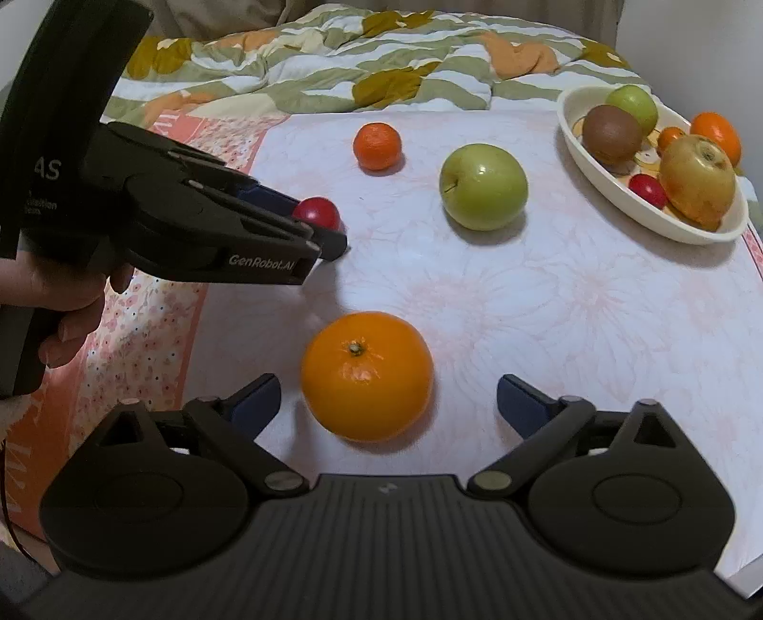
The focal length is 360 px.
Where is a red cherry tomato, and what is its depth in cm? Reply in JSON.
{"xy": [319, 211], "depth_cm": 21.1}
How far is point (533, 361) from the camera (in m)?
0.178
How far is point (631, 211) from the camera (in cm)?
20.0
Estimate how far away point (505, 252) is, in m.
0.213
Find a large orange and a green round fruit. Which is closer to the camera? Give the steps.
Large orange: pixel (366, 369), depth ≈ 13.7 cm
Green round fruit: pixel (634, 99), depth ≈ 22.4 cm
Comparison: 13.7 < 22.4
Answer: large orange
